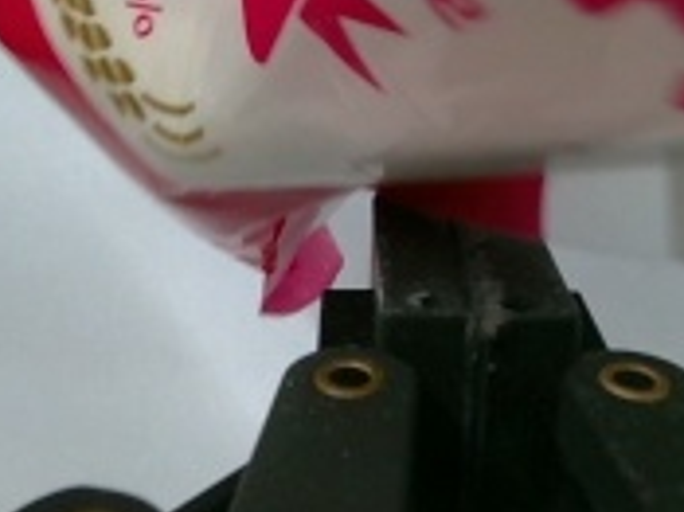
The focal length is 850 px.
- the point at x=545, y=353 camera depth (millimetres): 78
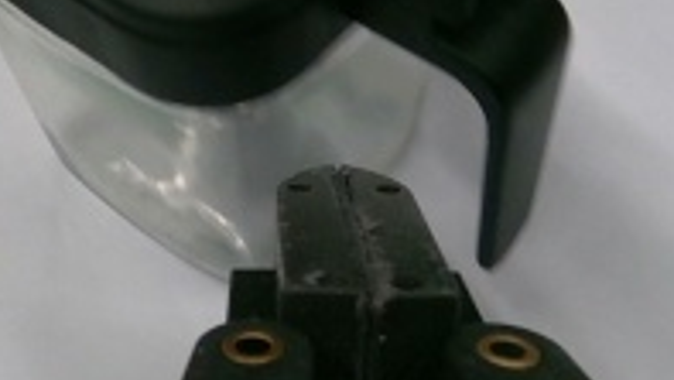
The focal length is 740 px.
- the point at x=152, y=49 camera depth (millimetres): 91
